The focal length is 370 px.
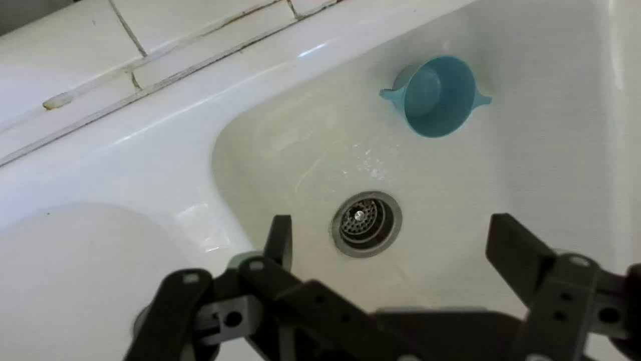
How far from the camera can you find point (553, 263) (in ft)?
0.397

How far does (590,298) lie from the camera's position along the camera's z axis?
0.092 meters

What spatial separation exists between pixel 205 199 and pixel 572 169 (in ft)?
1.335

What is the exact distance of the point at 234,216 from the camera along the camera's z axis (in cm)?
32.3

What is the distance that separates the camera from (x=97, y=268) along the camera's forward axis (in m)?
0.430

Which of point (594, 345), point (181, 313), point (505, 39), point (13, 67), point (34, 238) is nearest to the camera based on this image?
point (181, 313)

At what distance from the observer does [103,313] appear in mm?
466

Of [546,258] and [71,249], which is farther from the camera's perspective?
[71,249]

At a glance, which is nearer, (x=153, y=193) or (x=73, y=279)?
(x=153, y=193)

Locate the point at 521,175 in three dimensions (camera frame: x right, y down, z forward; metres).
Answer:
(0.275, -0.010, 0.508)

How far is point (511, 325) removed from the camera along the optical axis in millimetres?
92

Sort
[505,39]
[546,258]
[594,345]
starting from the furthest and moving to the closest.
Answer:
[594,345] → [505,39] → [546,258]

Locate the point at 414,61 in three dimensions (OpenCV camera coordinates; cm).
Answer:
(11.9, -15.7, 47.4)

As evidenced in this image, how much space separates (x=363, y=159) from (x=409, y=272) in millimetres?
213

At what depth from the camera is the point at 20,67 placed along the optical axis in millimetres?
229

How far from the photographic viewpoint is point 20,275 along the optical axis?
40.6 cm

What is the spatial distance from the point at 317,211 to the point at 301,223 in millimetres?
29

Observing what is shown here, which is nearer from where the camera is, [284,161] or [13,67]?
[13,67]

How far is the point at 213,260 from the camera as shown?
1.033 feet

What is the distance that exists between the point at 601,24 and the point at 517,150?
0.636 feet

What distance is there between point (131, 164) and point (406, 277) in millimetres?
463

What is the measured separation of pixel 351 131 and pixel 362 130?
15 millimetres

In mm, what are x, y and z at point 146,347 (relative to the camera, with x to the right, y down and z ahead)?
(-39, 37, 83)
